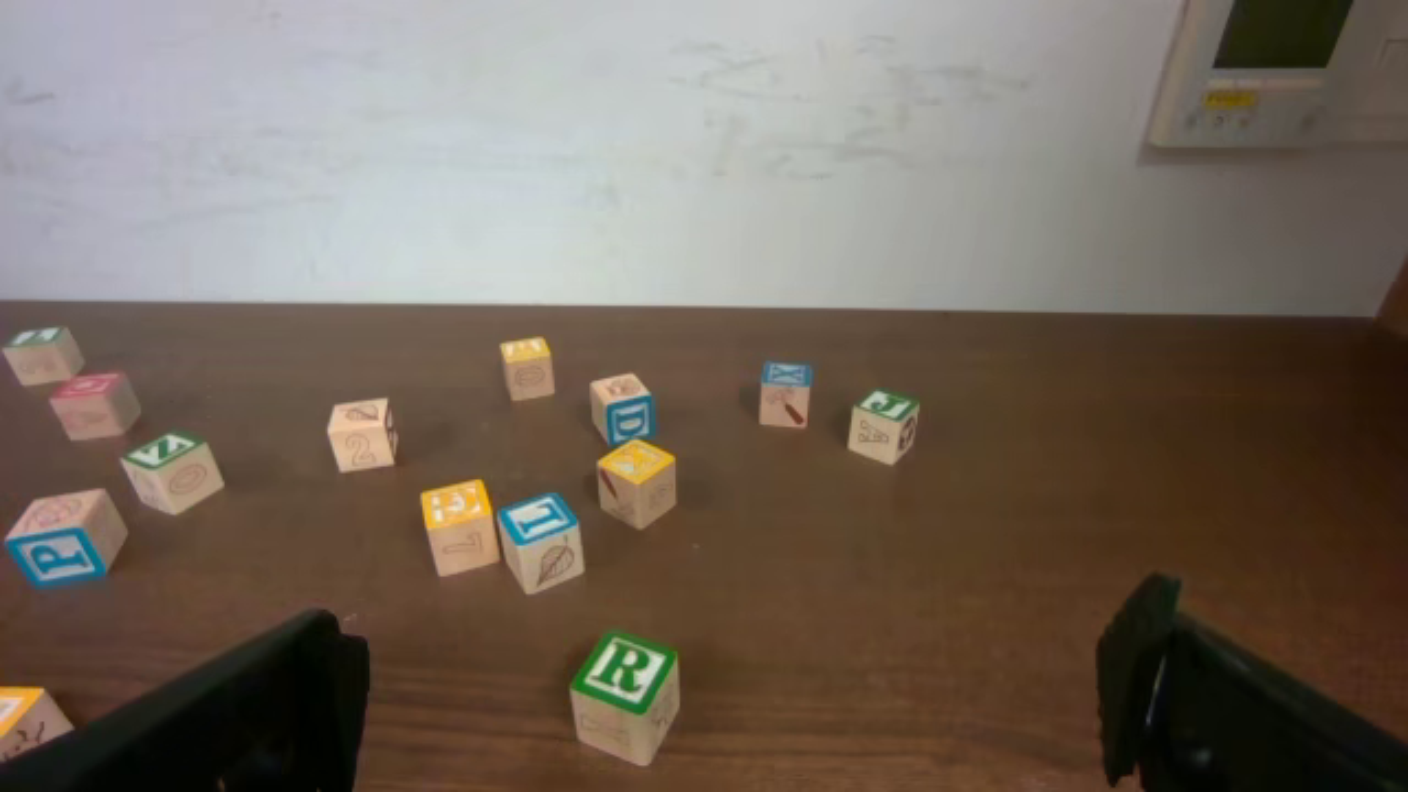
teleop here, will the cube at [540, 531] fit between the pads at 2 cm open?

No.

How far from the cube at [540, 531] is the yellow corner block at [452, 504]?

About 4.9 cm.

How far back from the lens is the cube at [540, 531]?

I'd estimate 32.6 cm.

